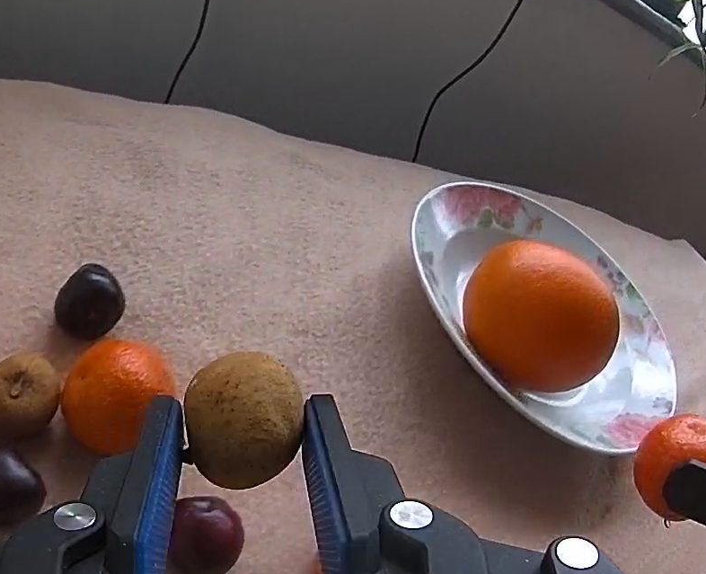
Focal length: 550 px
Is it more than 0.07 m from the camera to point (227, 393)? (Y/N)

Y

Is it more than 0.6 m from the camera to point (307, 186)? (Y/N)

N

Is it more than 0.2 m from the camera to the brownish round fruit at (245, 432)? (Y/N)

N

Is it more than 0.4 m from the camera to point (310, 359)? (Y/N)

N

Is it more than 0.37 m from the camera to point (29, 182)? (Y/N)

N

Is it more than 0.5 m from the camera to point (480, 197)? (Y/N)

N

